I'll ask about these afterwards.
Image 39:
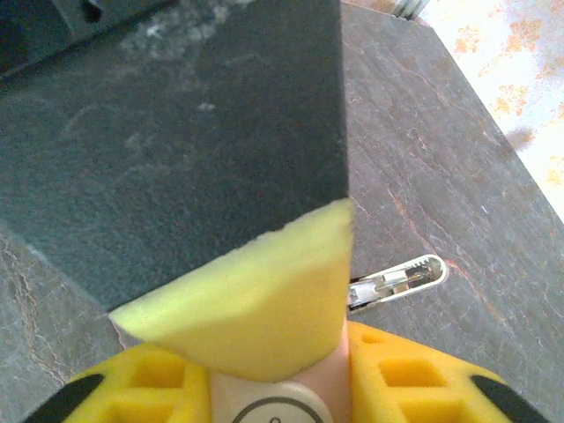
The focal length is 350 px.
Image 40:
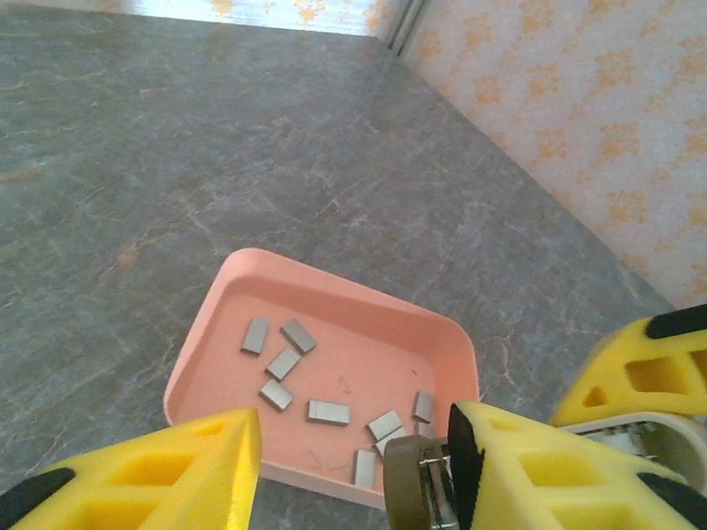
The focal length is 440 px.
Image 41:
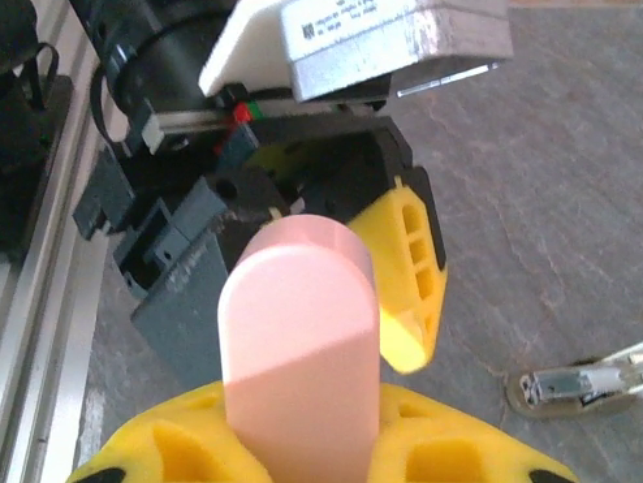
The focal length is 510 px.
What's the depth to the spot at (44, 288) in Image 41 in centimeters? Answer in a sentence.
The spot at (44, 288) in Image 41 has a depth from the camera of 33 centimetres.
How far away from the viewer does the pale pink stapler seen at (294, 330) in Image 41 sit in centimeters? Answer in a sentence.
In camera coordinates, the pale pink stapler seen at (294, 330) in Image 41 has a depth of 7 centimetres.
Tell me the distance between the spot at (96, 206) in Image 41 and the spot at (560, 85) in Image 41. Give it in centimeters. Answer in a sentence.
As the crow flies, the spot at (96, 206) in Image 41 to the spot at (560, 85) in Image 41 is 48 centimetres.
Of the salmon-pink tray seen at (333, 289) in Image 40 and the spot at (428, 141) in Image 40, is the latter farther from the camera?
yes
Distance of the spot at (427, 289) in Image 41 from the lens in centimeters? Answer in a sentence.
The spot at (427, 289) in Image 41 lies at roughly 18 centimetres from the camera.
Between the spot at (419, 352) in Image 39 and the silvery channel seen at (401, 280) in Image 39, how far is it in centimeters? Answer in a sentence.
The direct distance between the silvery channel seen at (401, 280) in Image 39 and the spot at (419, 352) in Image 39 works out to 21 centimetres.
